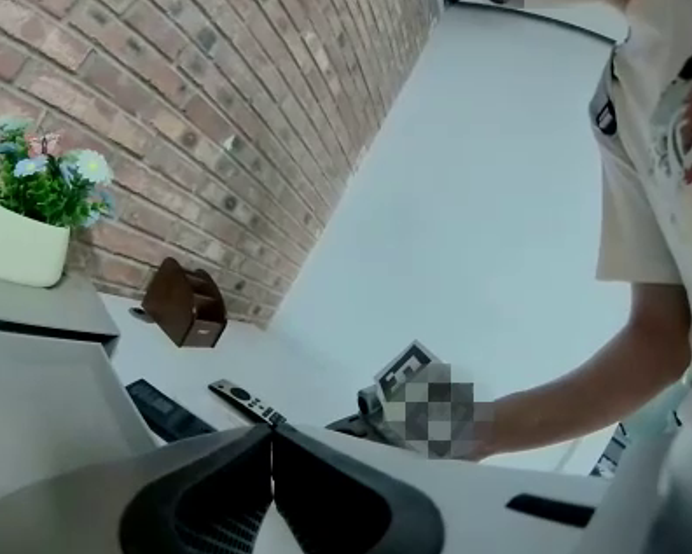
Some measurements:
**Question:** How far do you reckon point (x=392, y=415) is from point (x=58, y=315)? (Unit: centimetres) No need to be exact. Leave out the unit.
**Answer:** 34

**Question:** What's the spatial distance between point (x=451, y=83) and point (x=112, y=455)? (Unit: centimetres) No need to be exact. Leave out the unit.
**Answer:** 149

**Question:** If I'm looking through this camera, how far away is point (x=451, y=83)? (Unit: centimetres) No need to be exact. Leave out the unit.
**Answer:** 103

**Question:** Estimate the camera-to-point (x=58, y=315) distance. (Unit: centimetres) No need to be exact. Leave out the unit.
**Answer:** 17

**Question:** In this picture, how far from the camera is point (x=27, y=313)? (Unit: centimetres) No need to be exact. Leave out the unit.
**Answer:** 13

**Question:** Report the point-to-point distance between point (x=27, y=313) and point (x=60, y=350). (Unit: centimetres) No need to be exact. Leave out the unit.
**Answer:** 5

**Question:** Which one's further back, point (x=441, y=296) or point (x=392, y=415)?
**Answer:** point (x=441, y=296)

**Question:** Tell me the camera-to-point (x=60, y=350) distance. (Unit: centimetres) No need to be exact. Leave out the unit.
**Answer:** 16

